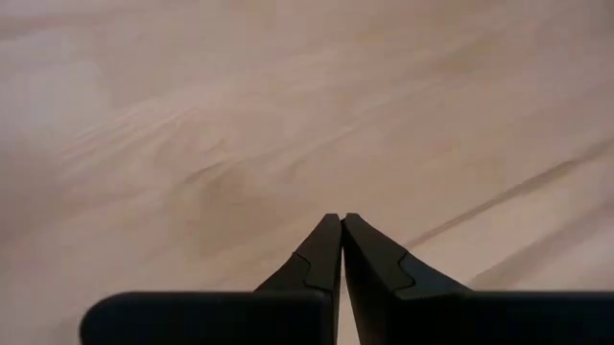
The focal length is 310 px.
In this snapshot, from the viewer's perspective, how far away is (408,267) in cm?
6.7

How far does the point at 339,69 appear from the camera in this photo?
0.200m

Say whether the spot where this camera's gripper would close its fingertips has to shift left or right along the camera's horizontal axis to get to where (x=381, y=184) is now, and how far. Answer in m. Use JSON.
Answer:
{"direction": "right", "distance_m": 0.037}

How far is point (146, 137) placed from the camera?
170 millimetres

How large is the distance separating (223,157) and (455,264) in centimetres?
17.6

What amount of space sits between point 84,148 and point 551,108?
0.326 meters

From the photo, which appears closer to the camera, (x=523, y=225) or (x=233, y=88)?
(x=233, y=88)

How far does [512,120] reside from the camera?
0.236 meters

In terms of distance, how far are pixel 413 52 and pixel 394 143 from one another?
2.58 inches

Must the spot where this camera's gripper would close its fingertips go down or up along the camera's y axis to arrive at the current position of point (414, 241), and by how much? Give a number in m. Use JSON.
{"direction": "down", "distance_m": 0.026}

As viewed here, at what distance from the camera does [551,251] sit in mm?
245

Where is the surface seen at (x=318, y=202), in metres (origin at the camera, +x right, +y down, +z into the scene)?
(0.005, 0.017, 0.195)

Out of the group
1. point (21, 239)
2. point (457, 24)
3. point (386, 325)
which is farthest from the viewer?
point (457, 24)

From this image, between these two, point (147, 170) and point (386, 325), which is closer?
point (386, 325)

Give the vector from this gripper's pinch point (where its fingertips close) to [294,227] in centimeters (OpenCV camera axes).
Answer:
(-2.0, 1.3, 8.1)

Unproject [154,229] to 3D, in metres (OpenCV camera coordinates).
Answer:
(-0.085, 0.030, 0.171)

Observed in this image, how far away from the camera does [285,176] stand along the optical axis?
0.190 m

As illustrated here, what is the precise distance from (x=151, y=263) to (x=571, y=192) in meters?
0.314

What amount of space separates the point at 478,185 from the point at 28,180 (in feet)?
0.906

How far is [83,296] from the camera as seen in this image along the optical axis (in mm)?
161

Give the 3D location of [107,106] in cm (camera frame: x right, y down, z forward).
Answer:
(-10.9, -3.7, 16.6)

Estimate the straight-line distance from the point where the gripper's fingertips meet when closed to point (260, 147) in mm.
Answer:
94

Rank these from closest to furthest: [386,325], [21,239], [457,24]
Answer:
[386,325], [21,239], [457,24]

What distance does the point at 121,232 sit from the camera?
0.166 m

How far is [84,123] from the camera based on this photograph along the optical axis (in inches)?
6.41

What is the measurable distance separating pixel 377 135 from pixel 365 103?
0.88 inches
